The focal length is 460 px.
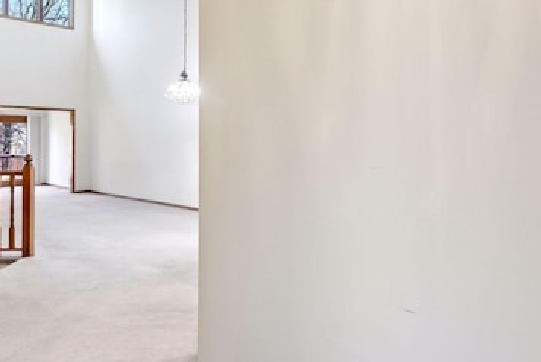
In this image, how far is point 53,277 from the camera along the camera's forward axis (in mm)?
4194

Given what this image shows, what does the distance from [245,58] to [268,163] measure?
0.46 metres

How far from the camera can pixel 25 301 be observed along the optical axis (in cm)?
356

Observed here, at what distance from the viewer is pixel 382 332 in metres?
1.50

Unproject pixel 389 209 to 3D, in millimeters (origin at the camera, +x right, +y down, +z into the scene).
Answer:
(383, 87, 1453)

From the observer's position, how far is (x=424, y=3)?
131 centimetres

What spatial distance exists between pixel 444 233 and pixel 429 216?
0.06 m

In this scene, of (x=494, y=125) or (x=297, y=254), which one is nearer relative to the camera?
(x=494, y=125)

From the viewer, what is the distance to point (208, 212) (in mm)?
2125

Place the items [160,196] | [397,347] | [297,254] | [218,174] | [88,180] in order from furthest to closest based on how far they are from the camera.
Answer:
1. [88,180]
2. [160,196]
3. [218,174]
4. [297,254]
5. [397,347]

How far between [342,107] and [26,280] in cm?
363

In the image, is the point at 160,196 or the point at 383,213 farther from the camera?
the point at 160,196

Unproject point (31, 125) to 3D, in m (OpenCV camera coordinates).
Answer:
(-6.51, -1.55, 12.58)

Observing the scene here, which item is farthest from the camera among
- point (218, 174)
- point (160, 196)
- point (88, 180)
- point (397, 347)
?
point (88, 180)

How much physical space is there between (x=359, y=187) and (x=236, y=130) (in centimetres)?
67

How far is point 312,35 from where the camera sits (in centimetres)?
163

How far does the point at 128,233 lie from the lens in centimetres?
607

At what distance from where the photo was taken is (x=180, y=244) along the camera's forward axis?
5.48 metres

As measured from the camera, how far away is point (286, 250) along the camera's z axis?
180 cm

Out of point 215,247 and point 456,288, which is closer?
point 456,288

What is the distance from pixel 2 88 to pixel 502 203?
9.43m

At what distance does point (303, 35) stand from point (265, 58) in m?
0.21

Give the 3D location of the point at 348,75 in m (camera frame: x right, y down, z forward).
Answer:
(0.27, -0.36, 1.53)
